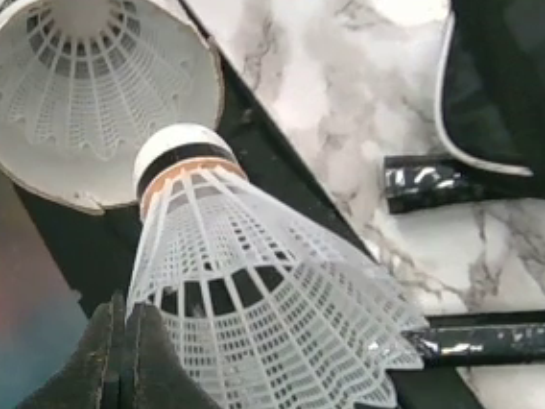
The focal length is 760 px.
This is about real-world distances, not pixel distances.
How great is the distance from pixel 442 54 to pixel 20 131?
225 mm

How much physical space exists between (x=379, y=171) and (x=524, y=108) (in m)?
0.09

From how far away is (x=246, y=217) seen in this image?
0.16m

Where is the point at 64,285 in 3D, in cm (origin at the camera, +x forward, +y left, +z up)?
(45.3, 12.9, -5.0)

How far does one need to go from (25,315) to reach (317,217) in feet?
0.63

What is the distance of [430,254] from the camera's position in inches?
15.48

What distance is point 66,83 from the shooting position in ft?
0.74

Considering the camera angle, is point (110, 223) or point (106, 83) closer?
point (106, 83)

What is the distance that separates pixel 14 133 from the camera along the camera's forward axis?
201 millimetres

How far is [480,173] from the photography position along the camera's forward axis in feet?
1.15

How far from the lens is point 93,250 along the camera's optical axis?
450 mm

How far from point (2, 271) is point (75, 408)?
0.41 m

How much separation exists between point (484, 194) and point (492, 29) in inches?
2.94

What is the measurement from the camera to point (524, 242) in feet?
1.25

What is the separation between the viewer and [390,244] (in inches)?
15.73

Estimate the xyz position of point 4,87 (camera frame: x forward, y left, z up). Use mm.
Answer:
(200, 74, 32)

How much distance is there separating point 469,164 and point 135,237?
0.20 m

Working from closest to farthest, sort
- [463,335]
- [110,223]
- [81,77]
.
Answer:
[81,77]
[463,335]
[110,223]

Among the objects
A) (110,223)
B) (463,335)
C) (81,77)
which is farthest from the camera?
(110,223)

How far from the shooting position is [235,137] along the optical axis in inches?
17.53

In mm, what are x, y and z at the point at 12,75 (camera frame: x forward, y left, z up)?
(205, 73, 36)

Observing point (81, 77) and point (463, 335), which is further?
point (463, 335)
